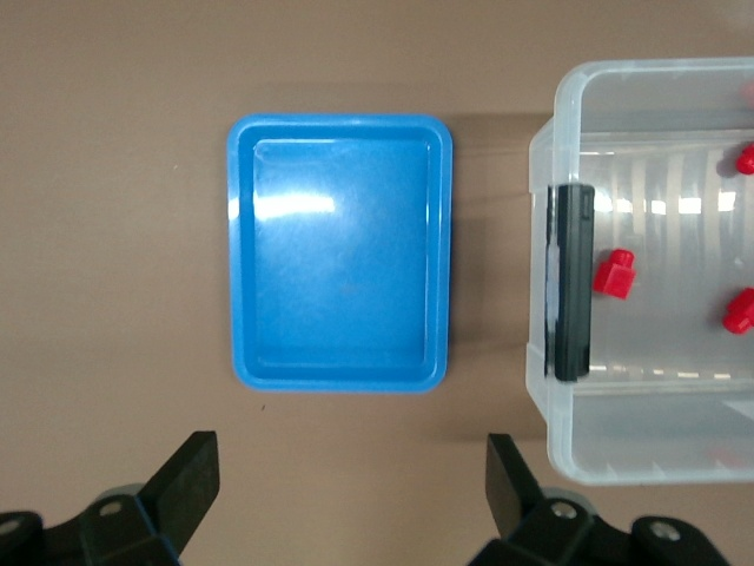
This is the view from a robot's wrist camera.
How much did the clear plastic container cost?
Can't tell from the photo

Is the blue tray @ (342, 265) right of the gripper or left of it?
left

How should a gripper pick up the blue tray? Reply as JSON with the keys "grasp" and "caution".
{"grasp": "Pinch the raised rim on one side", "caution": "Keep it level and grip gently, since the plastic surface may be slippery"}

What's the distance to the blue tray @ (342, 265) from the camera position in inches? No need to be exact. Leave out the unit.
23

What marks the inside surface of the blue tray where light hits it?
A bright white glare streak

